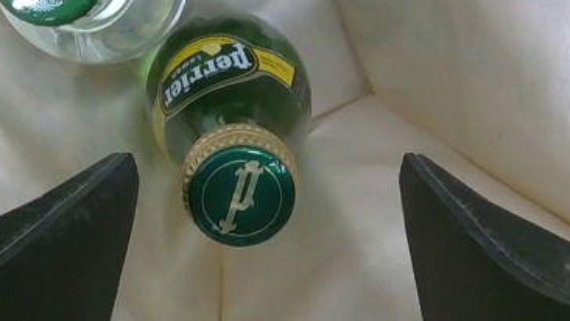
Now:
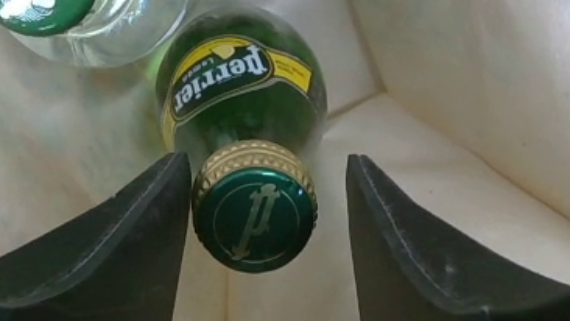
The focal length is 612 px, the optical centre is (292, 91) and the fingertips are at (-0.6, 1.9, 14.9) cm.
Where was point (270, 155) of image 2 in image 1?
[254, 135]
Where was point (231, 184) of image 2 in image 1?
[218, 161]
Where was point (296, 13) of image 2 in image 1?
[284, 19]
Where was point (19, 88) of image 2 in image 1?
[16, 90]
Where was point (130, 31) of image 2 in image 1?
[130, 26]
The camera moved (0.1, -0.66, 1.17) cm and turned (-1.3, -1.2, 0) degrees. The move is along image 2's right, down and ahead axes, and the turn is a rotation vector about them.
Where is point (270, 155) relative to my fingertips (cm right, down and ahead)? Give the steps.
Same point in image 1: (254, 135)
Lens distortion: small
Without the rotation = (254, 135) rotated by (1.3, 1.2, 0) degrees = (267, 121)
Shift in y = 121 − 155 = -34 px
Pixels from centre = 121 − 91 = 30 px
Depth = (focal length × move down − pixels from centre × move ahead) ÷ shift = (612 × (-0.66) − 30 × 1.17) ÷ (-34) = (-403.92 − 35.1) ÷ (-34) = -439.02 ÷ (-34) = 12.9 cm
Right of the camera = (x − centre x) × depth ÷ focal length = (270 − 292) × 12.9 ÷ 612 = -0.5 cm
Down from the camera = (y − centre y) × depth ÷ focal length = (155 − 91) × 12.9 ÷ 612 = 1.3 cm
From the fingertips = (right, down, depth) − fingertips = (-0.5, 1.3, 12.9) − (-0.6, 1.9, 14.9) = (0.1, -0.6, -2.0) cm
Would closing now pinch that exact spot? no
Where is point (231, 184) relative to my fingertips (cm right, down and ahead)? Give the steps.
Same point in image 1: (218, 161)
Lens distortion: small
Without the rotation = (218, 161) rotated by (1.3, 1.2, 0) degrees = (231, 147)
Shift in y = 147 − 184 = -37 px
Pixels from centre = 147 − 91 = 56 px
Depth = (focal length × move down − pixels from centre × move ahead) ÷ shift = (612 × (-0.66) − 56 × 1.17) ÷ (-37) = (-403.92 − 65.52) ÷ (-37) = -469.44 ÷ (-37) = 12.7 cm
Right of the camera = (x − centre x) × depth ÷ focal length = (231 − 292) × 12.7 ÷ 612 = -1.3 cm
Down from the camera = (y − centre y) × depth ÷ focal length = (184 − 91) × 12.7 ÷ 612 = 1.9 cm
From the fingertips = (right, down, depth) − fingertips = (-1.3, 1.9, 12.7) − (-0.6, 1.9, 14.9) = (-0.7, 0.0, -2.2) cm
Would closing now pinch that exact spot? maybe
